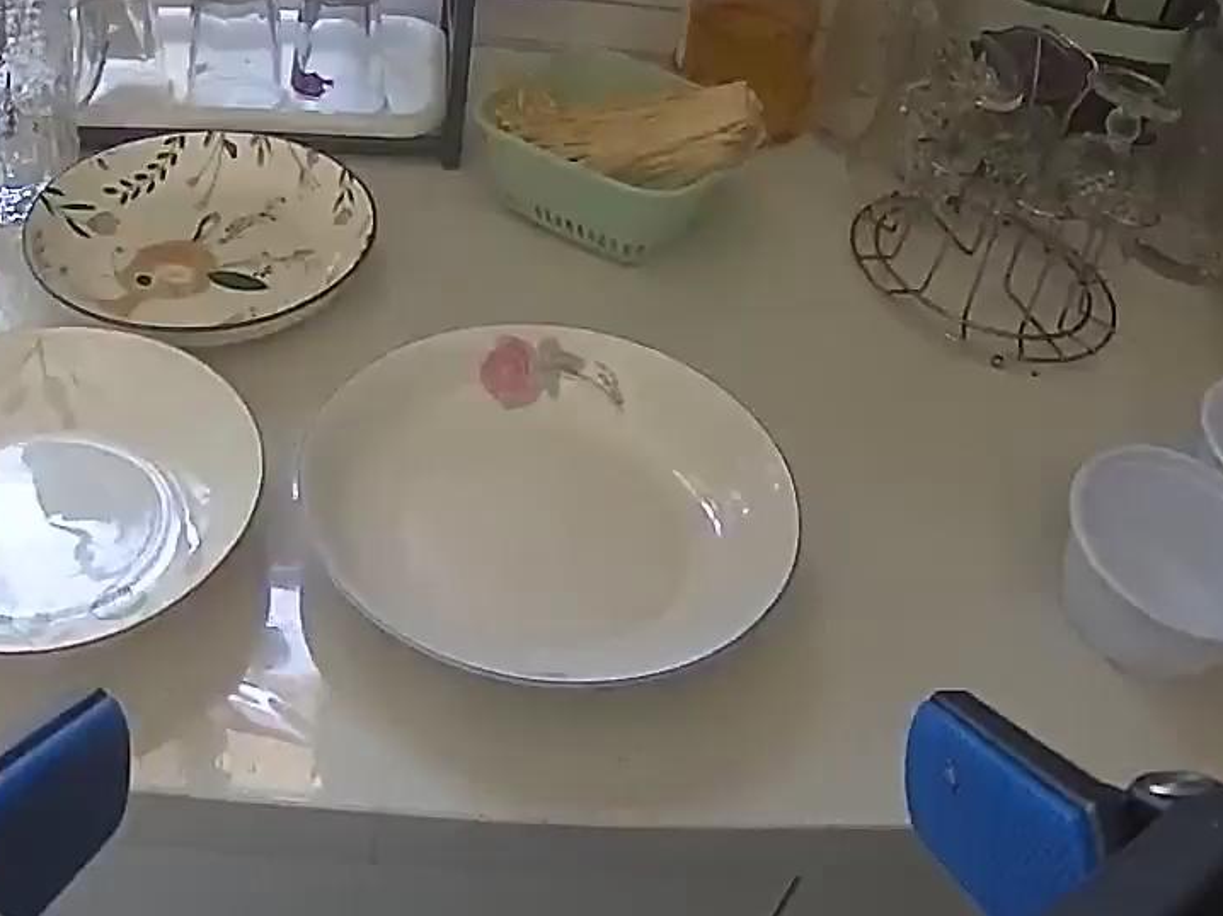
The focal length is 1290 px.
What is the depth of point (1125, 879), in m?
0.081
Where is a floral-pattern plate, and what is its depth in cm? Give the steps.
Location: (186, 234)
Edge pixels: (24, 239), (373, 239)
Apparent size = 373 − 24 = 349 px
Physical size ≈ 18.3 cm
Distance = focal length × physical size ÷ apparent size = 1290 × 18.3 ÷ 349 = 67.6 cm
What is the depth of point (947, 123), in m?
0.686
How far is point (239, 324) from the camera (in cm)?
58.1
